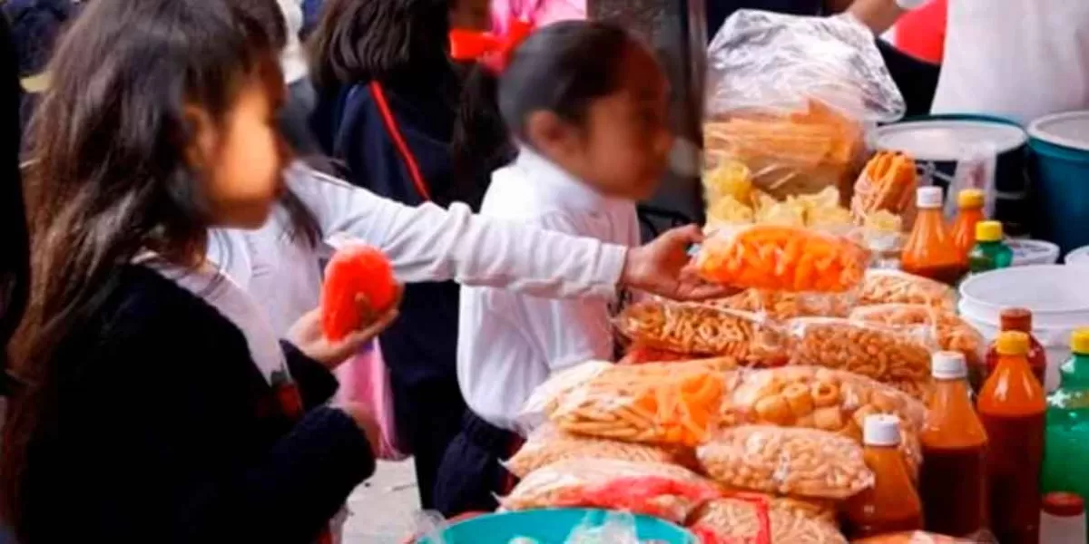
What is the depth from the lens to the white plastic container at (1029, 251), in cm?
247.9
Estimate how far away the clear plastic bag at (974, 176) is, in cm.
273.2
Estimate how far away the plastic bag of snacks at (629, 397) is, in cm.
175.8
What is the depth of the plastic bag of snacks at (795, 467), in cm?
161.7
